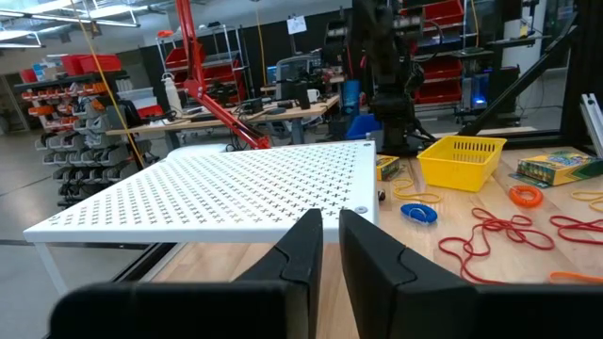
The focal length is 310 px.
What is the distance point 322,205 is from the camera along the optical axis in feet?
0.82

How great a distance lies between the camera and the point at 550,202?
0.45m

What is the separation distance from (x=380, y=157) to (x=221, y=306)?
0.70m

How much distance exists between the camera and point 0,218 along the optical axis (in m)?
2.97

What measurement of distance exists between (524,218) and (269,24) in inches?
166.60

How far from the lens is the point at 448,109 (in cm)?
358.3

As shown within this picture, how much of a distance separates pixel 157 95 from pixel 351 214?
3.74 m

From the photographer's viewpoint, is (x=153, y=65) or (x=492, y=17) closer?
(x=492, y=17)

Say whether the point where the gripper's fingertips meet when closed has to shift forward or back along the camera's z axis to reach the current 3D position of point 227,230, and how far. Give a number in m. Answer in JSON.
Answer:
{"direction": "forward", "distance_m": 0.125}

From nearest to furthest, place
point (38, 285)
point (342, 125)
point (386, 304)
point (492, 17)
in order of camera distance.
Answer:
point (386, 304)
point (38, 285)
point (342, 125)
point (492, 17)

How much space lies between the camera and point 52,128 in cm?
279.3

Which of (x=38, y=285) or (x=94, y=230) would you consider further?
(x=38, y=285)

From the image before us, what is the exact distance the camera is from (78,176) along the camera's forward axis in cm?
275.6

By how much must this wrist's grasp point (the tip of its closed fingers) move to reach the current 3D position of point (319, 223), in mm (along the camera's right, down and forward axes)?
(-5, -4, -17)

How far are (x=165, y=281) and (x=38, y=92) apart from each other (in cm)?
325.0

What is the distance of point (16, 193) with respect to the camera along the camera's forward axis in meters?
3.66

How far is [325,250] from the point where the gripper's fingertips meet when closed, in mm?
327

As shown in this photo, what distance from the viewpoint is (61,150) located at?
8.957ft

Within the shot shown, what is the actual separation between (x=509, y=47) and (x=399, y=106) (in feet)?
11.83

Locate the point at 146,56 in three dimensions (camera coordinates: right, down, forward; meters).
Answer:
(-2.196, -1.625, 4.221)

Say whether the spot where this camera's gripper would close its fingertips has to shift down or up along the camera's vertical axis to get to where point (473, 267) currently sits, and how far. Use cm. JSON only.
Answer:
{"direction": "down", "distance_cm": 9.1}

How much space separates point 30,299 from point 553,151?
2.52 m

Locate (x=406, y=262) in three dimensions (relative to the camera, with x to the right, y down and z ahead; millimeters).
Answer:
(22, 20, 66)

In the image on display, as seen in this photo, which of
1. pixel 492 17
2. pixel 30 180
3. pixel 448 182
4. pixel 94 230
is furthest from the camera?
pixel 30 180

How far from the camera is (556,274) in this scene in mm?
320

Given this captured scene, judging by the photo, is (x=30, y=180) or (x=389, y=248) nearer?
(x=389, y=248)

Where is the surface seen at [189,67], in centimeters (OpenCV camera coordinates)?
(-25.8, -23.8, 68.8)
